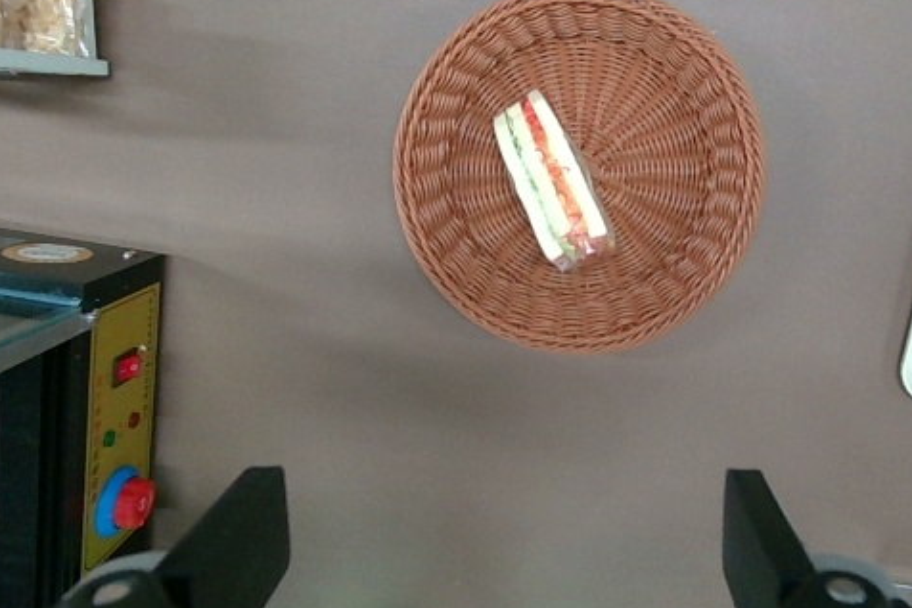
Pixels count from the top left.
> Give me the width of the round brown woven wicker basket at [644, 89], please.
29.2 centimetres
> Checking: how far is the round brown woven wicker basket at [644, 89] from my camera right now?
61.7 centimetres
